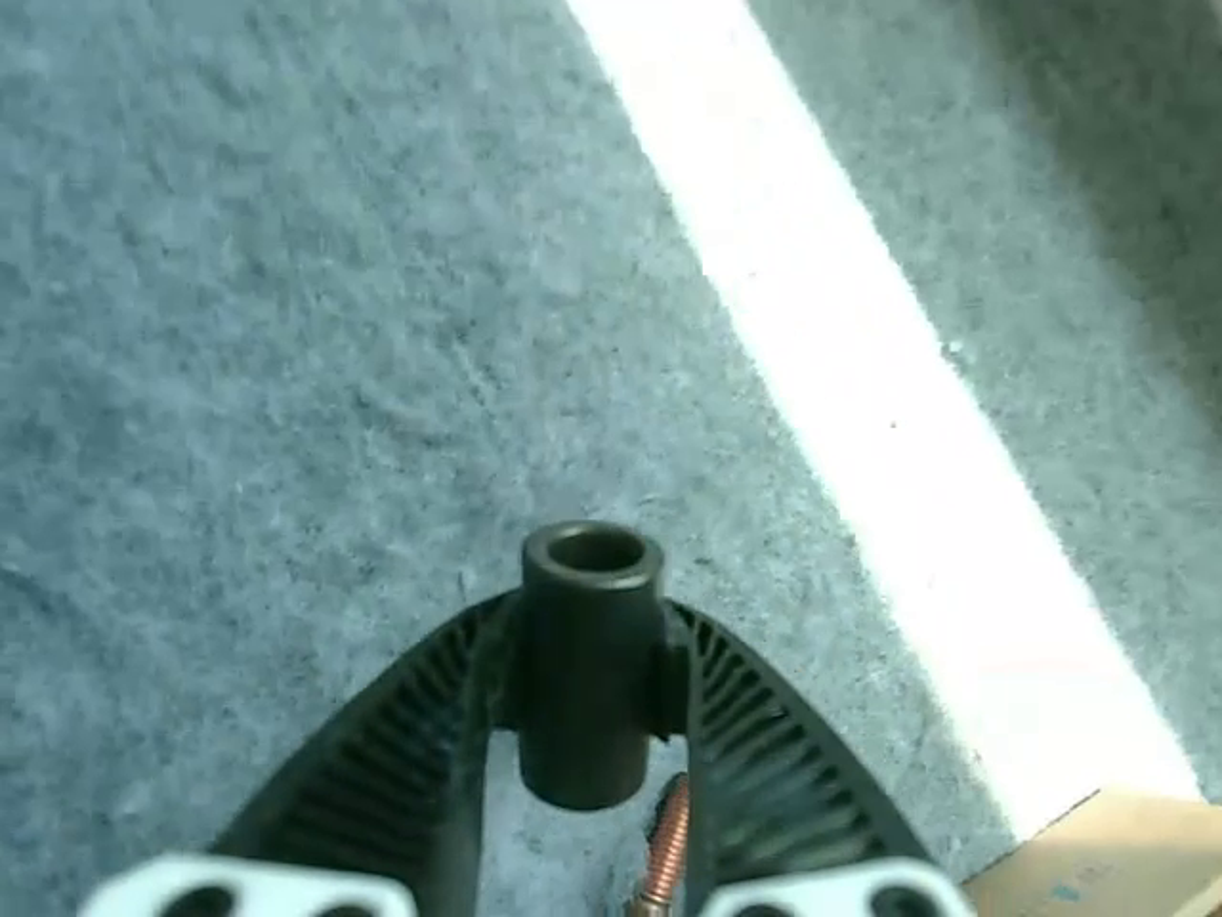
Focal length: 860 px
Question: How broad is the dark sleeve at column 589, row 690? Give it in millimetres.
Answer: roughly 21 millimetres

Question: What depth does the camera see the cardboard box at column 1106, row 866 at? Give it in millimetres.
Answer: Around 211 millimetres.

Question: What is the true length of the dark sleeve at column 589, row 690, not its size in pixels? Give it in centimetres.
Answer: It comes to about 4.1 centimetres.

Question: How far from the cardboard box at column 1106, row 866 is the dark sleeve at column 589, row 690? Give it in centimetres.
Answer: ~16.8 centimetres

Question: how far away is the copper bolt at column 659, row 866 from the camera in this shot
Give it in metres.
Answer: The depth is 0.198 metres.

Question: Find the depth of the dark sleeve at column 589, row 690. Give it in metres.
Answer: 0.117 metres or so.

